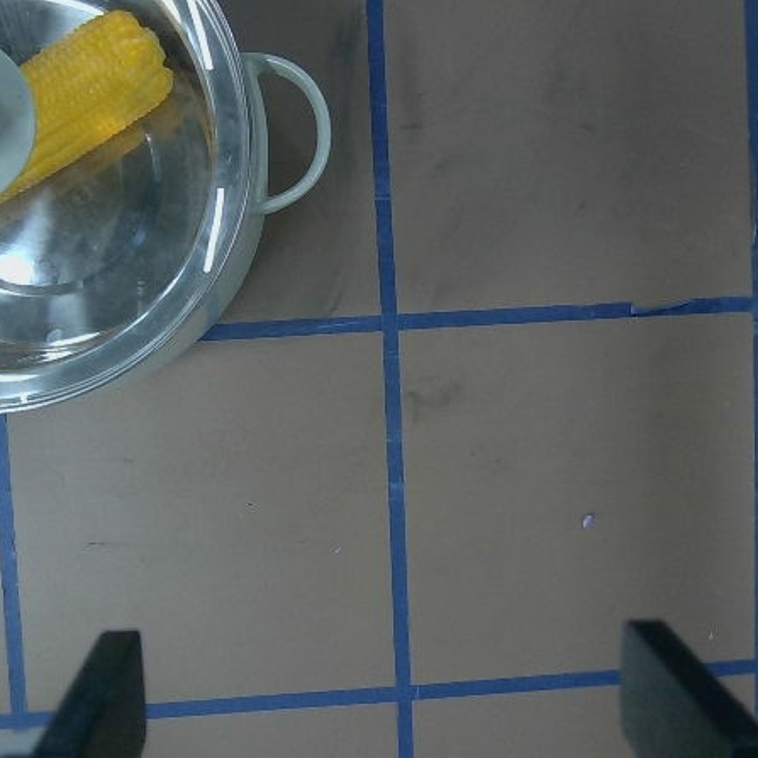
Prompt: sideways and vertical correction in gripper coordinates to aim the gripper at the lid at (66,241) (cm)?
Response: Left: 14.7 cm; up: 9.2 cm

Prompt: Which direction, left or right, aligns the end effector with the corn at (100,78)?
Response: Left

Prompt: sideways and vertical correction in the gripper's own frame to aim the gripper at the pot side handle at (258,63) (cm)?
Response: Left: 4.0 cm; up: 17.1 cm

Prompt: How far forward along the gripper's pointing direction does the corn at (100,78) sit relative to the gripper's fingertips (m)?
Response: 0.242 m

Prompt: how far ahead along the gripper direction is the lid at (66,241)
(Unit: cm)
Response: 26.9 cm

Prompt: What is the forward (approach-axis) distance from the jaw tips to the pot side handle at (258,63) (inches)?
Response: 8.5 in

